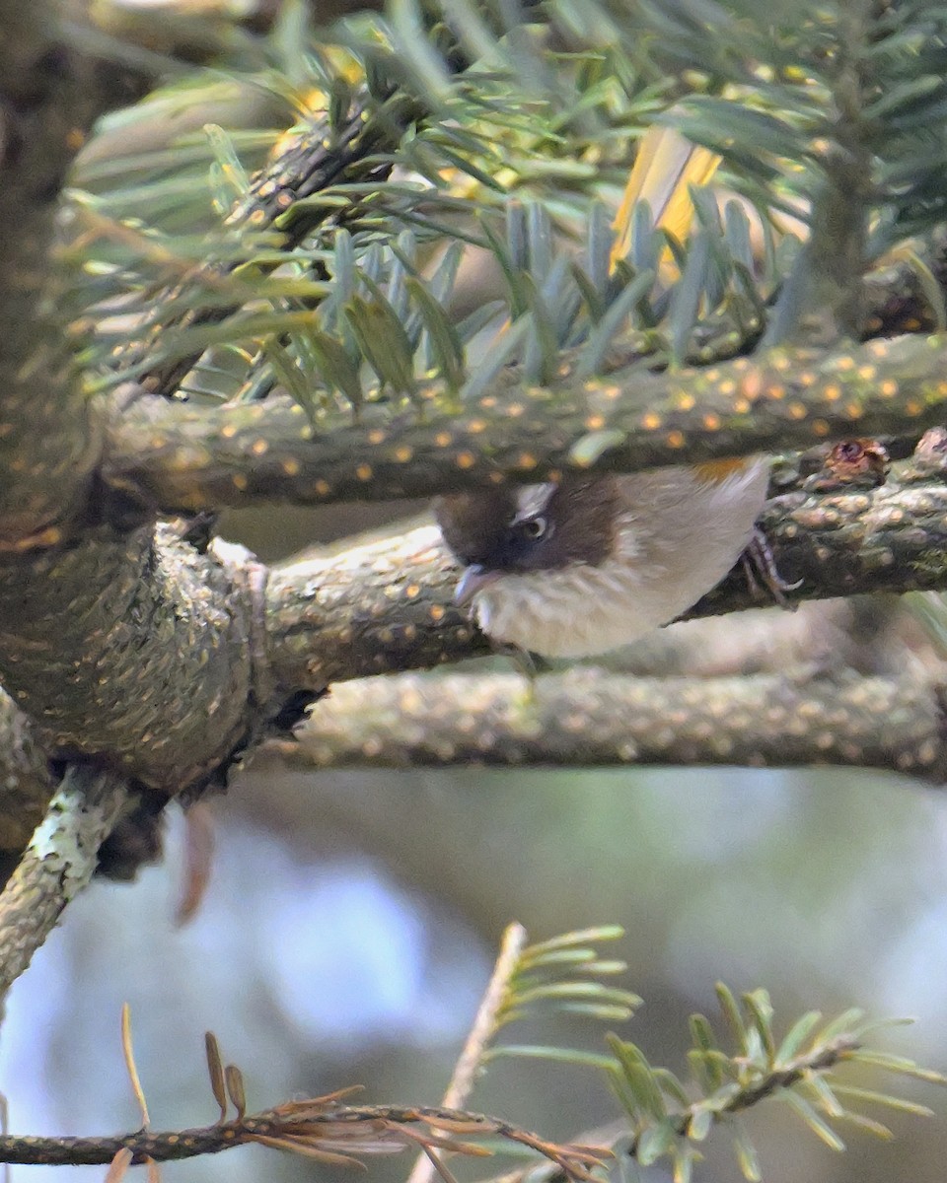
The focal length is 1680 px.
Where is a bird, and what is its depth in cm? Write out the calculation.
Position in the image: (610, 522)
Opposite edges: (562, 656), (714, 154)
Apparent size = √((714 − 562)² + (656 − 154)²) = 525 px
Physical size ≈ 9.0 cm
Distance from the camera = focal length × physical size ÷ apparent size = 1680 × 9.0 ÷ 525 = 28.8 cm
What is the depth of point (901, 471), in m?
0.268
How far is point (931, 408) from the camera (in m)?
0.164
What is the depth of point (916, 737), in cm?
33.1
